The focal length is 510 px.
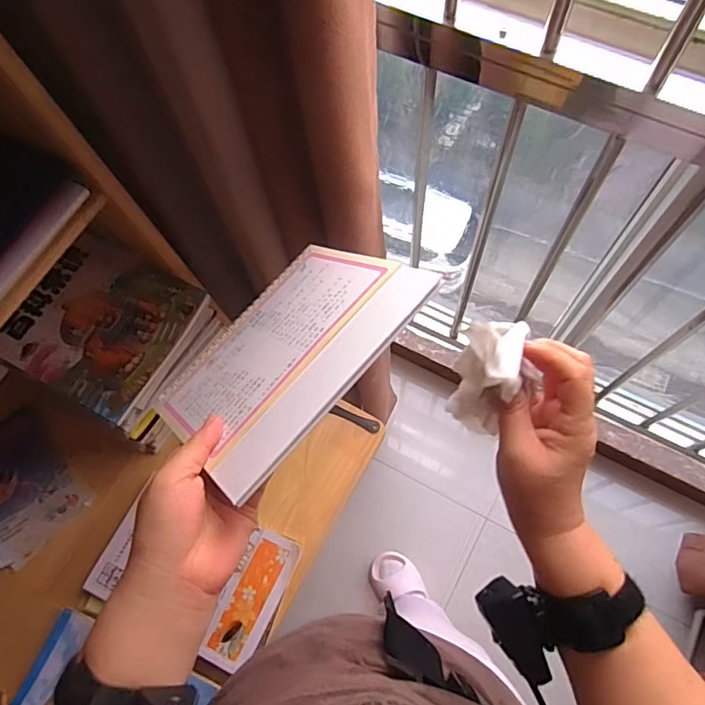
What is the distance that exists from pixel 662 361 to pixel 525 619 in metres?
1.15

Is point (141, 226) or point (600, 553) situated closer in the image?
point (600, 553)

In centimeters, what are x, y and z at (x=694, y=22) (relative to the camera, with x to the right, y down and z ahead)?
(32.5, -31.2, 50.3)

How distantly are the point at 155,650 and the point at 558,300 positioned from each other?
1.14 metres

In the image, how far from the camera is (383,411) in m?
1.31

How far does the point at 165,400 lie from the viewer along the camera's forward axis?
1.429 ft

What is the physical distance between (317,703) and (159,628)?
104 millimetres

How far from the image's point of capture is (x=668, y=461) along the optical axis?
1329mm

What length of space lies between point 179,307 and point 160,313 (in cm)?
2.9

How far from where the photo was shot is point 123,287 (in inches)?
28.97

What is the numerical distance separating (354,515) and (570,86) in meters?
1.10

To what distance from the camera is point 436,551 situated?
1302 millimetres

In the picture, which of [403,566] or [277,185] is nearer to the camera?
[277,185]

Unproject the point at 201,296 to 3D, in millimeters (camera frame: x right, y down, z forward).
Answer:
(-209, -75, 719)

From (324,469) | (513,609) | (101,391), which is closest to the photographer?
(513,609)

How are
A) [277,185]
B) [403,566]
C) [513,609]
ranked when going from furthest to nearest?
[403,566] → [277,185] → [513,609]

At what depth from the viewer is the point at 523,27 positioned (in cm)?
60.4

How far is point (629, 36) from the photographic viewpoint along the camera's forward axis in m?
0.61

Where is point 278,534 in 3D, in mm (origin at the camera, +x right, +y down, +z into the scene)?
(-108, 268, 734)

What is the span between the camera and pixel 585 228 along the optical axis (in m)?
1.43

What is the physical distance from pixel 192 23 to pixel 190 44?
0.03 meters

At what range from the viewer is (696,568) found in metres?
1.19
